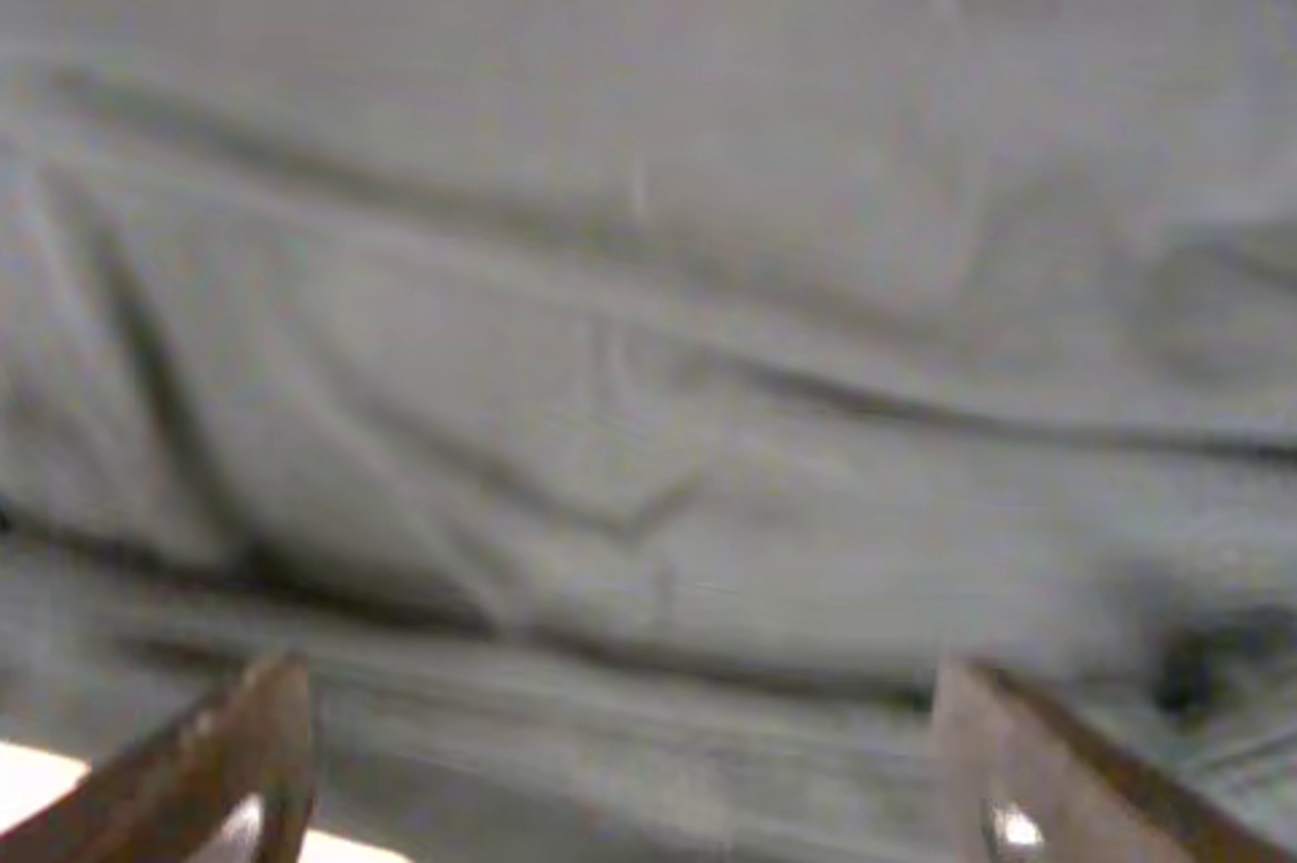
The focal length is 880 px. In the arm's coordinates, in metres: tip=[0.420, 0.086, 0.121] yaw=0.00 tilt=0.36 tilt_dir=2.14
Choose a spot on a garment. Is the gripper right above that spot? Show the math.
Garment: at (745, 300)
Spot straight below the gripper: (749, 450)
Gap right in the picture ≈ -0.002 m
Gap up in the picture ≈ 0.037 m
Picture right, in the arm's axes = (cos(yaw), sin(yaw)) = (cos(0.00), sin(0.00)) = (1.000, 0.000)
Picture up, in the arm's axes = (-sin(yaw), cos(yaw)) = (0.000, 1.000)
Move = gap right × picture right + gap up × picture up = -0.002 × (1.000, 0.000) + 0.037 × (0.000, 1.000) = (-0.002, 0.037) m
Target = tip + move = (0.420, 0.086) + (-0.002, 0.037) = (0.418, 0.123) m
Length of the move = √((-0.002)² + 0.037²) = 0.037 m
Lined up (within 0.02 m)? 0.037 ≥ 0.02, so no
